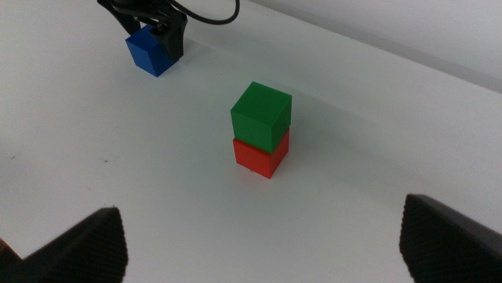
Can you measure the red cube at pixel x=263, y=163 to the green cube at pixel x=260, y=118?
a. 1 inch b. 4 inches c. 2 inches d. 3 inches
d. 3 inches
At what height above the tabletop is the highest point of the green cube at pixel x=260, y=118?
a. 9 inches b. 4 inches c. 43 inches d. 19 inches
b. 4 inches
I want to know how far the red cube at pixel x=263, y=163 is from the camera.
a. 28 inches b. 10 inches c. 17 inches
c. 17 inches
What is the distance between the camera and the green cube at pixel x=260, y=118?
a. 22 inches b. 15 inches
b. 15 inches
